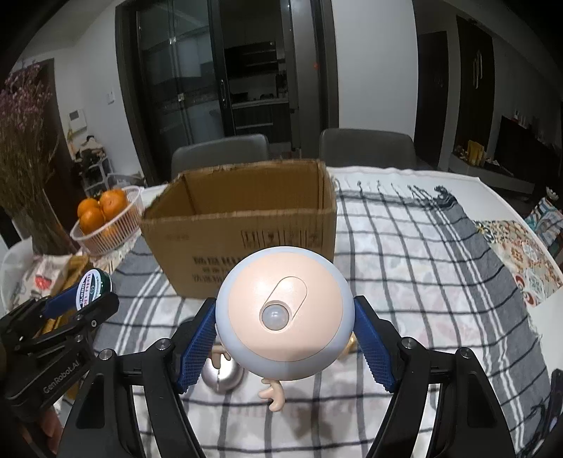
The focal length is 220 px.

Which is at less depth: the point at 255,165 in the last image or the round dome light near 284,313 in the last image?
the round dome light near 284,313 in the last image
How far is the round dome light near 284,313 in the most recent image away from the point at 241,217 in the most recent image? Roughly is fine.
5 inches
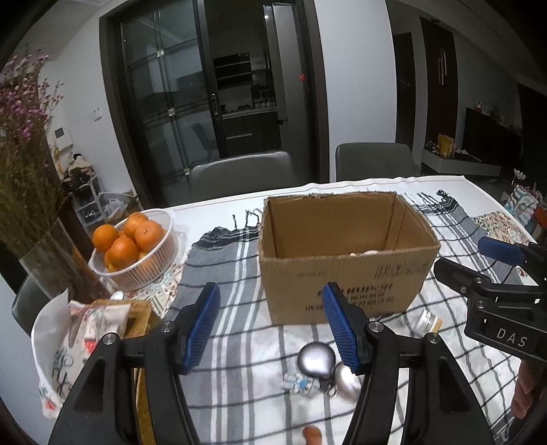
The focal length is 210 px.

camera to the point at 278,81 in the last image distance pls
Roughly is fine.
51 inches
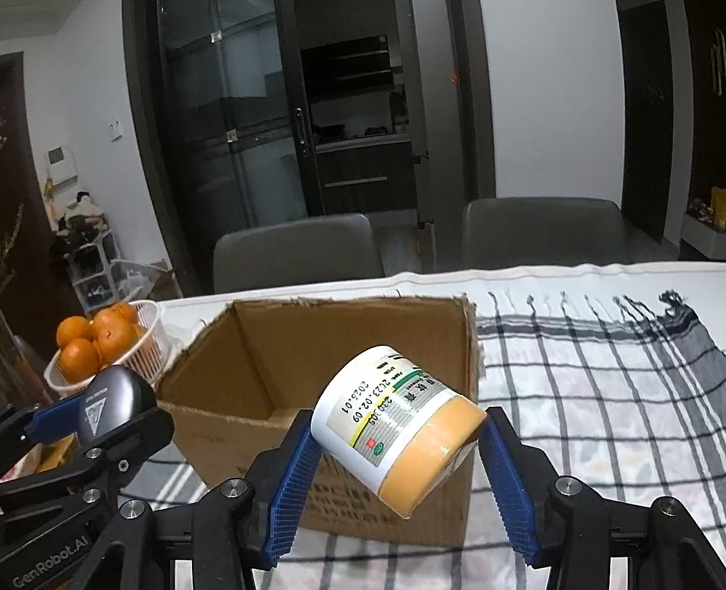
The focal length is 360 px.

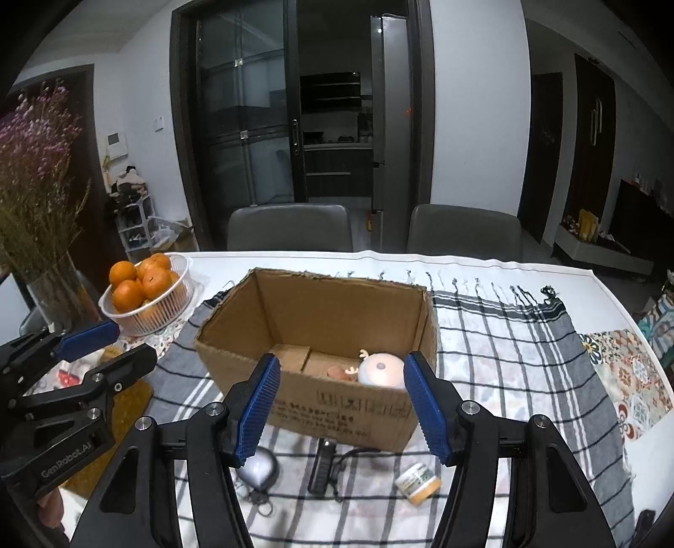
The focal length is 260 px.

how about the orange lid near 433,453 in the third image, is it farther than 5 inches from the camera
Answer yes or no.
no
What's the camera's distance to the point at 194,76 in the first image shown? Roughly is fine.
43 inches
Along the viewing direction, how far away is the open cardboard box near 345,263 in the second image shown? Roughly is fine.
8 inches
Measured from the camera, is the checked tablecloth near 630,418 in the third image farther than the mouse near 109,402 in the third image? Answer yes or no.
yes
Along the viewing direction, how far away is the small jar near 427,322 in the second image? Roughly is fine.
9 inches
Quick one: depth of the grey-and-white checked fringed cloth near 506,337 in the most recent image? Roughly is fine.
16 inches
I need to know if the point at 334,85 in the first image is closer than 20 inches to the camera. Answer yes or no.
no
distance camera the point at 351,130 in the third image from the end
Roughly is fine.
52 inches
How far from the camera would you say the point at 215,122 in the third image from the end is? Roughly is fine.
51 inches
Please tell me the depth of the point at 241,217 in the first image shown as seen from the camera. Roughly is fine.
8 inches
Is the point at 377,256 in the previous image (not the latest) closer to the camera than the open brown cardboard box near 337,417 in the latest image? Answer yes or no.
no
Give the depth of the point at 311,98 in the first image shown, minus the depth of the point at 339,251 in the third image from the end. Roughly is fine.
37 inches
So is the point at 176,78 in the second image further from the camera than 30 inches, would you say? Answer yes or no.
yes
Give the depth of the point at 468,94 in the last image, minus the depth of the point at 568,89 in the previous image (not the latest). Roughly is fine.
-6 inches
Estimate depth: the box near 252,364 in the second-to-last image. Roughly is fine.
15 inches
